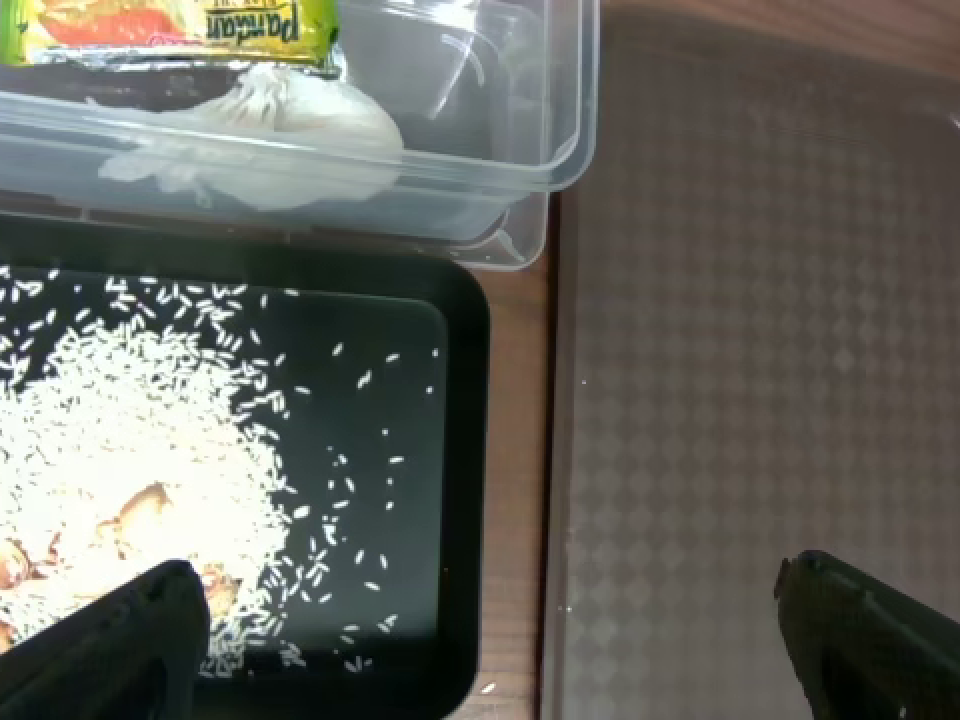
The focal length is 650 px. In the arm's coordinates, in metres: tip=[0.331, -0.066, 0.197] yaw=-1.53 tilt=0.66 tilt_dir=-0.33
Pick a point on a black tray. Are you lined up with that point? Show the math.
Black tray: at (391, 303)
Spot straight below the gripper: (360, 503)
Error right in the image: about 0.011 m
Error up in the image: about 0.092 m
Image right, in the arm's axes = (cos(yaw), sin(yaw)) = (cos(-1.53), sin(-1.53)) = (0.041, -0.999)
Image up, in the arm's axes = (-sin(yaw), cos(yaw)) = (0.999, 0.041)
Move = error right * image right + error up * image up = 0.011 * (0.041, -0.999) + 0.092 * (0.999, 0.041) = (0.092, -0.007) m
Goal = tip + move = (0.331, -0.066) + (0.092, -0.007) = (0.423, -0.073) m
Distance to move = sqrt(0.092^2 + (-0.007)^2) = 0.092 m
Lined up (within 0.02 m)? 0.092 >= 0.02, so no
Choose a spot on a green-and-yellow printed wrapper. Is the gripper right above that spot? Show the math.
Green-and-yellow printed wrapper: at (103, 33)
Spot straight below the gripper: (360, 503)
Error right in the image: about -0.114 m
Error up in the image: about 0.193 m
Image right, in the arm's axes = (cos(yaw), sin(yaw)) = (cos(-1.53), sin(-1.53)) = (0.041, -0.999)
Image up, in the arm's axes = (-sin(yaw), cos(yaw)) = (0.999, 0.041)
Move = error right * image right + error up * image up = -0.114 * (0.041, -0.999) + 0.193 * (0.999, 0.041) = (0.188, 0.122) m
Goal = tip + move = (0.331, -0.066) + (0.188, 0.122) = (0.519, 0.056) m
Distance to move = sqrt(0.188^2 + 0.122^2) = 0.224 m
Lined up (within 0.02 m)? 0.224 >= 0.02, so no
